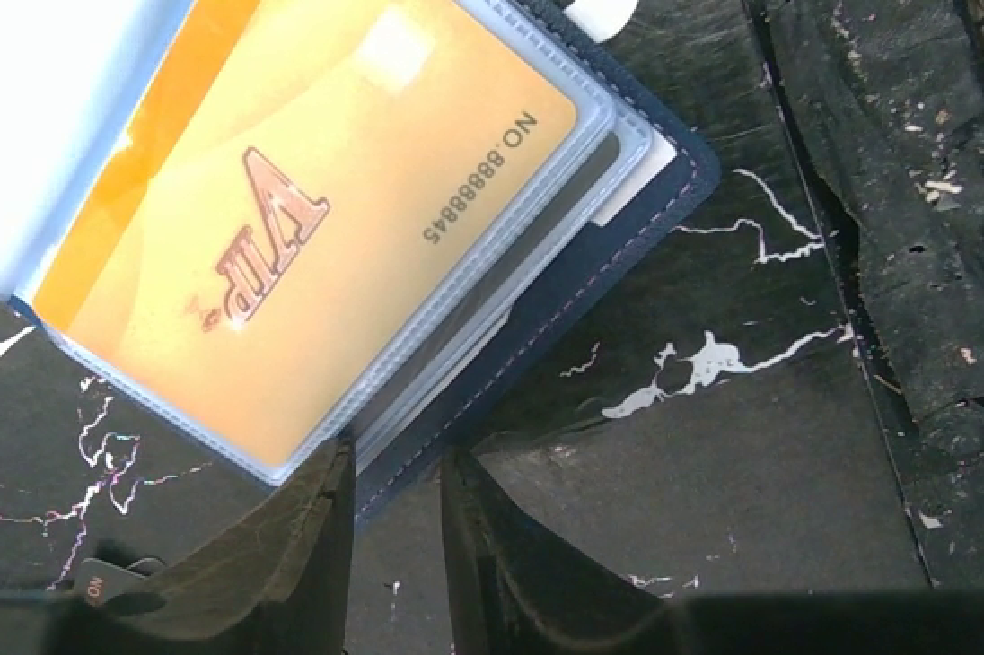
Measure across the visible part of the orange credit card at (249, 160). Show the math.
Physical span ≈ 5.4 cm
Edges: (153, 79), (421, 305)
Span in the image = √((421 − 153)² + (305 − 79)²) = 351 px
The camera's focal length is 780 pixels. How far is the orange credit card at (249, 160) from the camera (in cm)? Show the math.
Depth = focal length × physical span / span in the image = 780 × 5.4 / 351 = 12.0 cm
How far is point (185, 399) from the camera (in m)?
0.142
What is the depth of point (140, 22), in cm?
11.3
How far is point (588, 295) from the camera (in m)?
0.134
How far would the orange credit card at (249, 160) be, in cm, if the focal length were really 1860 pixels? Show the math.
Depth = focal length × physical span / span in the image = 1860 × 5.4 / 351 = 28.6 cm
